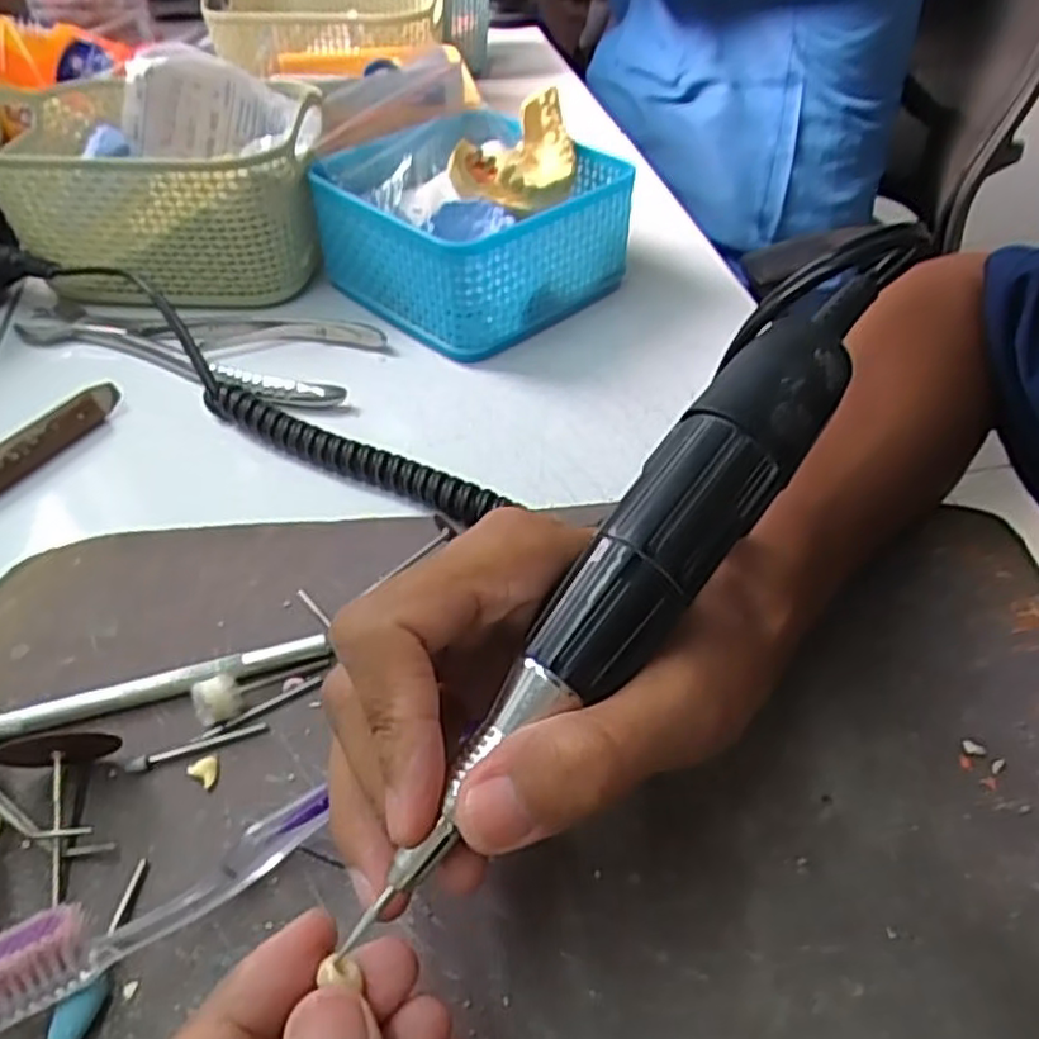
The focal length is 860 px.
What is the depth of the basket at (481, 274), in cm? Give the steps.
Endpoints: (317, 231), (629, 231)
Physical size ≈ 17.0 cm
Apparent size = 629 - 317 = 312 px
Depth = focal length * physical size / apparent size = 860 * 17.0 / 312 = 46.9 cm
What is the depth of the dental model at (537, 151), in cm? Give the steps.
Endpoints: (455, 191), (563, 119)
Physical size ≈ 7.0 cm
Apparent size = sqrt((563 - 455)^2 + (191 - 119)^2) = 130 px
Depth = focal length * physical size / apparent size = 860 * 7.0 / 130 = 46.3 cm
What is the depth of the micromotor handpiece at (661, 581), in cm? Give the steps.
Endpoints: (863, 230), (343, 956)
Physical size ≈ 20.3 cm
Apparent size = sqrt((863 - 343)^2 + (956 - 230)^2) = 893 px
Depth = focal length * physical size / apparent size = 860 * 20.3 / 893 = 19.5 cm
